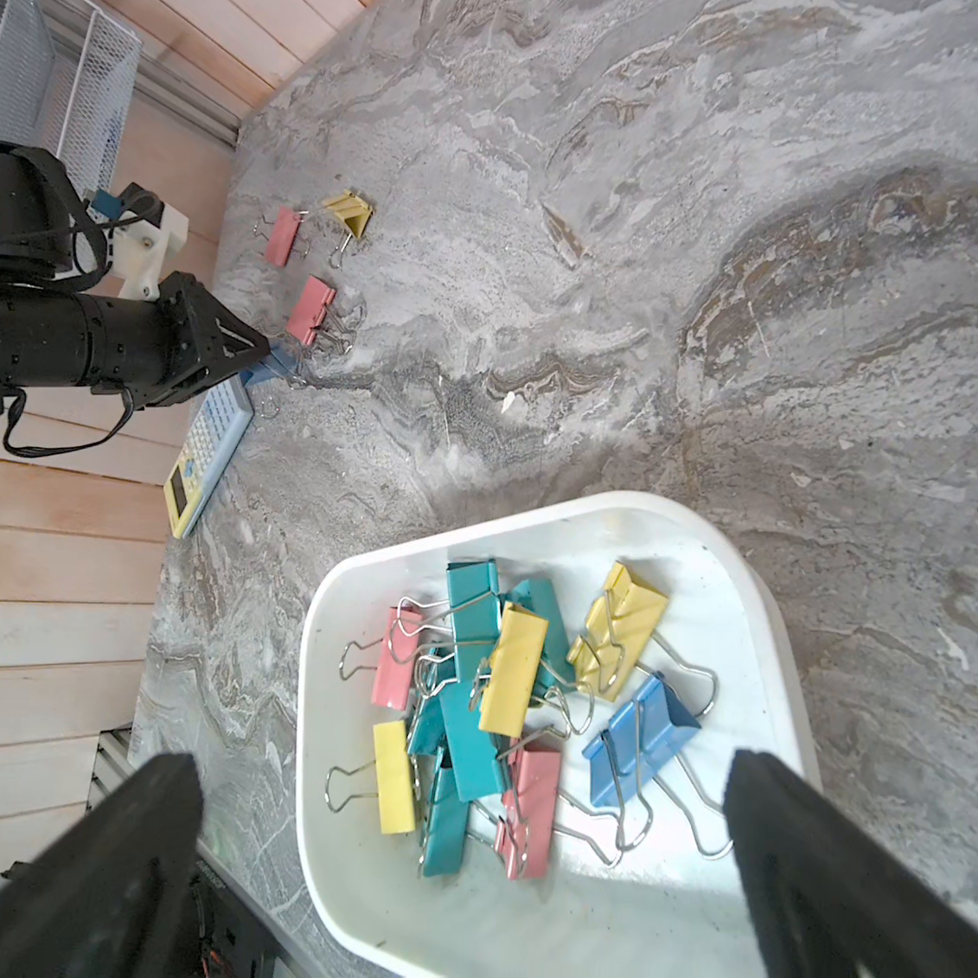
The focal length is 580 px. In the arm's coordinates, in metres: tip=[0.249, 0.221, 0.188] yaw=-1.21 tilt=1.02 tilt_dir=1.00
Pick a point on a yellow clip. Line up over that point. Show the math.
Yellow clip: pixel (514, 662)
Where the gripper would land: (798, 704)
Error right in the image: about -0.104 m
Error up in the image: about 0.011 m
Image right, in the arm's axes = (cos(yaw), sin(yaw)) = (cos(-1.21), sin(-1.21)) = (0.353, -0.936)
Image up, in the arm's axes = (-sin(yaw), cos(yaw)) = (0.936, 0.353)
Move = error right * image right + error up * image up = -0.104 * (0.353, -0.936) + 0.011 * (0.936, 0.353) = (-0.026, 0.101) m
Target = tip + move = (0.249, 0.221) + (-0.026, 0.101) = (0.223, 0.322) m
Length of the move = sqrt((-0.026)^2 + 0.101^2) = 0.104 m
Lined up to begin with (within 0.02 m)? 0.104 >= 0.02, so no
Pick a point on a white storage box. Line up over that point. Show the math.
White storage box: pixel (652, 915)
Where the gripper would land: (798, 704)
Error right in the image: about -0.065 m
Error up in the image: about -0.080 m
Image right, in the arm's axes = (cos(yaw), sin(yaw)) = (cos(-1.21), sin(-1.21)) = (0.353, -0.936)
Image up, in the arm's axes = (-sin(yaw), cos(yaw)) = (0.936, 0.353)
Move = error right * image right + error up * image up = -0.065 * (0.353, -0.936) + (-0.080) * (0.936, 0.353) = (-0.098, 0.033) m
Target = tip + move = (0.249, 0.221) + (-0.098, 0.033) = (0.151, 0.254) m
Length of the move = sqrt((-0.098)^2 + 0.033^2) = 0.103 m
Lined up to begin with (within 0.02 m)? 0.103 >= 0.02, so no
